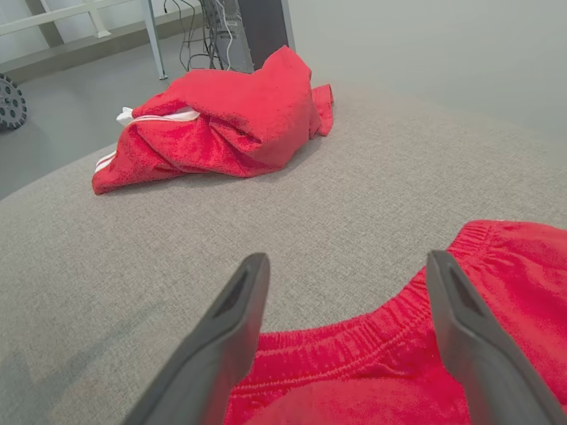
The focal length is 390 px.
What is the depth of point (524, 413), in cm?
6.3
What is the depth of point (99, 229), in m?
0.31
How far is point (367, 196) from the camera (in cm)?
29.7
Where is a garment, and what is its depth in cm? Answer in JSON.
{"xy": [228, 124], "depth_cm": 32.3}
